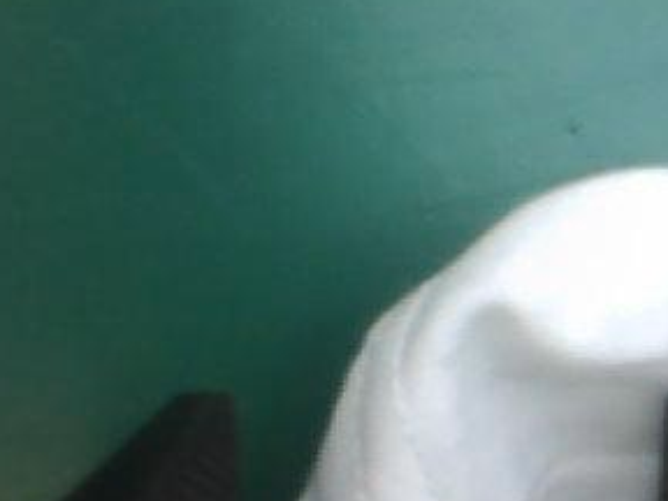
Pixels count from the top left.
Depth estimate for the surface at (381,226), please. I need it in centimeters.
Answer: 14 centimeters or so.
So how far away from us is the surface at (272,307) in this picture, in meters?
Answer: Close to 0.14 meters.
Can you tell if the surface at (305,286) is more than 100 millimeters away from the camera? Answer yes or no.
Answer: Yes
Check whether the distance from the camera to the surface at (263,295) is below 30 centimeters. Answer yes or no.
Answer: Yes
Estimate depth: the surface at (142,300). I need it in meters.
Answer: It's 0.14 meters away.
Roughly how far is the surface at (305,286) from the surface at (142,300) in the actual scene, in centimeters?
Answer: Looks like 2 centimeters.
